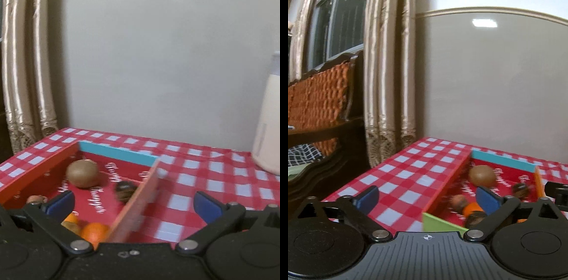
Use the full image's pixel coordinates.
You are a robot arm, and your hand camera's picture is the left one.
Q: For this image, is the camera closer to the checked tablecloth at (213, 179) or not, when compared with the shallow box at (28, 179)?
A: No
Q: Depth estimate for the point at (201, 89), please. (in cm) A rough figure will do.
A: 45 cm
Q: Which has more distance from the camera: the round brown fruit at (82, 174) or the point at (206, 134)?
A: The point at (206, 134)
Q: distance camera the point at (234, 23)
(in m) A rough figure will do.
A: 0.35 m
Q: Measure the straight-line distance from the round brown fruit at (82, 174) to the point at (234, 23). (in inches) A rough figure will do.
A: 19 in
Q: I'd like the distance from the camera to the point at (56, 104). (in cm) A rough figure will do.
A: 65 cm
